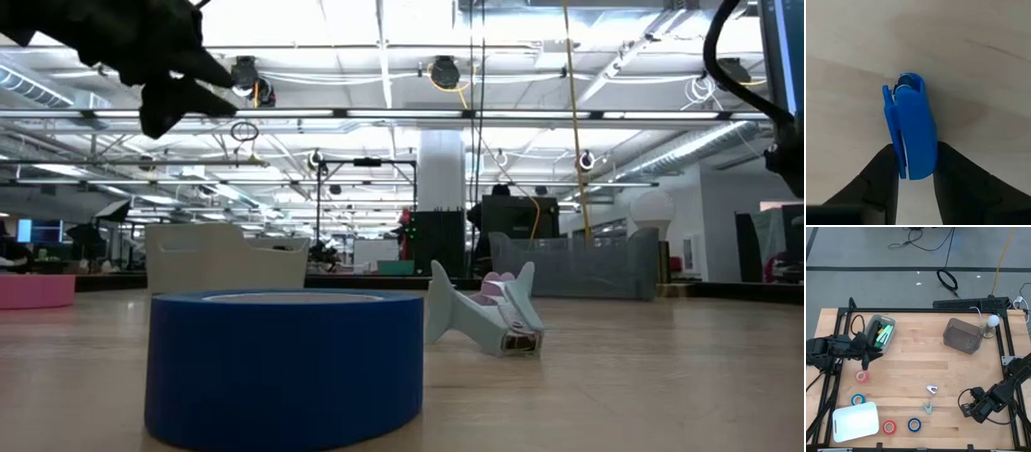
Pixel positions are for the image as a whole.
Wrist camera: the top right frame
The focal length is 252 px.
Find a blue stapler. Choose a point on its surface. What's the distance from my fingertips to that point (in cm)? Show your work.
Where the fingertips would meet: pixel (914, 152), depth ≈ 10.9 cm
Blue stapler: pixel (910, 128), depth ≈ 8.8 cm
Ahead = object depth - fingertip depth = 8.8 - 10.9 = -2.1 cm
Right of the fingertips ≈ -0.3 cm
Down from the fingertips ≈ -1.2 cm
Distance = √(ahead² + right² + down²) = √((-2.1)² + (-0.3)² + (-1.2)²) = 2.4 cm
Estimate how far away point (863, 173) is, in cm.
7.5
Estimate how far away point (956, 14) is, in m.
0.084
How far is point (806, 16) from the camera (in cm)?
9.6
